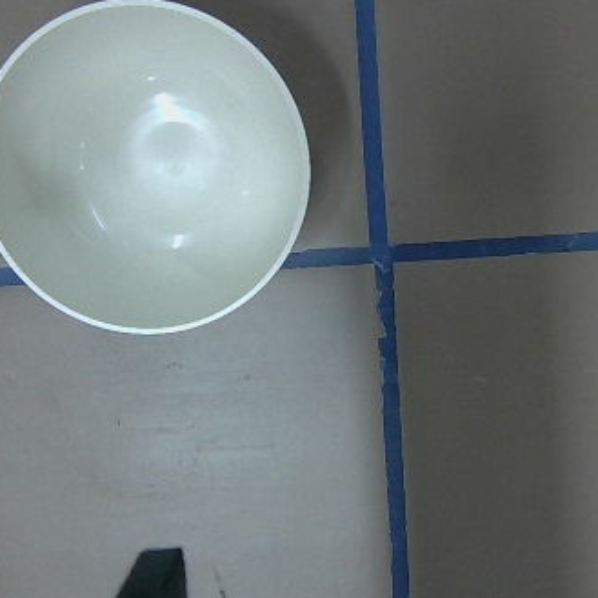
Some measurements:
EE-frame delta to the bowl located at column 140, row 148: 138 millimetres left, 83 millimetres up and 296 millimetres forward
